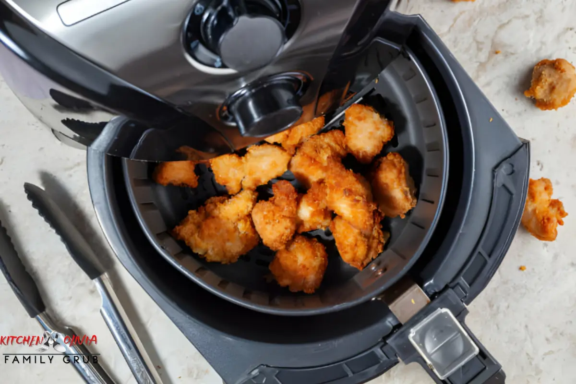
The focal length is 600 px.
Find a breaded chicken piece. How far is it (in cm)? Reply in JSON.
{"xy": [221, 228], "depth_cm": 45.8}
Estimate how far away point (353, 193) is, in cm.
44.3
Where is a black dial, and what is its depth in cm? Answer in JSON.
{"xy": [266, 104], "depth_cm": 32.1}
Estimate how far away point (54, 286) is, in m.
0.51
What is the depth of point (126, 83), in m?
0.31
